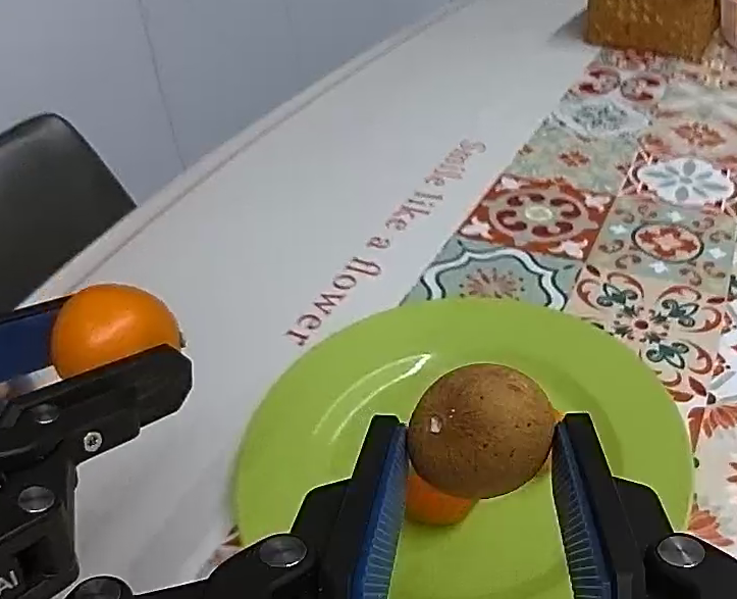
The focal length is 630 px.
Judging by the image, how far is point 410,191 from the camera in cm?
51.0

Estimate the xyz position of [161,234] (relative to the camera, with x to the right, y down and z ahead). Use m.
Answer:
(-0.180, -0.054, 0.523)

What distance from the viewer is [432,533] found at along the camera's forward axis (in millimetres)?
277

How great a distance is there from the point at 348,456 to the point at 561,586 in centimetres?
12.6

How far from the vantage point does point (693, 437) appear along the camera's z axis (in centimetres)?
28.9

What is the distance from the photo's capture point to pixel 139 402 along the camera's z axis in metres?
0.145

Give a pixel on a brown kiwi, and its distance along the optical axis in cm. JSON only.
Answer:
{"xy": [484, 430], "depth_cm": 10.5}

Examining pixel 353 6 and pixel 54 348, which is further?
pixel 353 6

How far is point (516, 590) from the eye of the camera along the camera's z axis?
0.804ft

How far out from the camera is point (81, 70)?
3.116 ft

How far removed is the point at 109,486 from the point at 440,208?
0.313 metres

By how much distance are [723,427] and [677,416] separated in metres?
0.040

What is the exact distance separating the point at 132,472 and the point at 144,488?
0.57 inches

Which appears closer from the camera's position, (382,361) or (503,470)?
(503,470)

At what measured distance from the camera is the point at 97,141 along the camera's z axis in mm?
1025

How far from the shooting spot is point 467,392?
0.109 meters

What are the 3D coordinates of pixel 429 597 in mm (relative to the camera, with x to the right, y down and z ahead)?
(22, 129, 250)

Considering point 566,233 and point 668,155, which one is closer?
point 566,233

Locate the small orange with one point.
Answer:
[438,503]
